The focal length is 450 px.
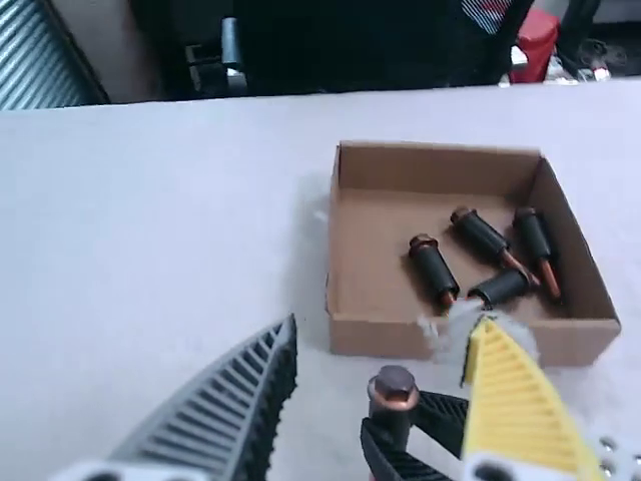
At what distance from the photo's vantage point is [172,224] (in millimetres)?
361

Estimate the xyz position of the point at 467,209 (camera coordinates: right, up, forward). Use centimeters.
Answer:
(10.8, 2.4, 33.6)

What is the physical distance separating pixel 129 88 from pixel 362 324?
1.28m

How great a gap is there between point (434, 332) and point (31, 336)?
25.1 centimetres

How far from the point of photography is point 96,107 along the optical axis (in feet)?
1.60

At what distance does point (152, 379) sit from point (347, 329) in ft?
0.39

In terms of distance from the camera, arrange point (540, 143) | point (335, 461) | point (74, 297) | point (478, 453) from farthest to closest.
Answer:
1. point (540, 143)
2. point (74, 297)
3. point (335, 461)
4. point (478, 453)

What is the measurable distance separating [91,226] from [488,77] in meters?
0.73

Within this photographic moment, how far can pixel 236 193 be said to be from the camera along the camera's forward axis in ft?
1.27

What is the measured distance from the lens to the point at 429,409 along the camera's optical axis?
198mm

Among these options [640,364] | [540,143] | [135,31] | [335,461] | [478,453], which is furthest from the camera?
[135,31]

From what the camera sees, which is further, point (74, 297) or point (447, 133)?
point (447, 133)

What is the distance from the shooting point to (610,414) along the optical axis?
252 mm

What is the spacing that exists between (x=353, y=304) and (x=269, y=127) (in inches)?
9.13

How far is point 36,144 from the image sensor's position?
44.0 centimetres

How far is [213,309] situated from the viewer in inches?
11.98

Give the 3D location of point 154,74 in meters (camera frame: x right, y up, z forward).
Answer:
(-0.552, 0.552, 1.501)

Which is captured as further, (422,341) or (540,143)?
(540,143)

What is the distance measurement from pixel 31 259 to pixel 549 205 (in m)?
0.38

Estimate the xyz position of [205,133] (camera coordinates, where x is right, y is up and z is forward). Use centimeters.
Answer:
(-11.5, 10.8, 45.1)

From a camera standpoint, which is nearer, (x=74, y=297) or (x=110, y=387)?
(x=110, y=387)

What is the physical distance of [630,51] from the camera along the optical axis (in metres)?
1.89

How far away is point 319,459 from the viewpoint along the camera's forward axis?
23.7 centimetres
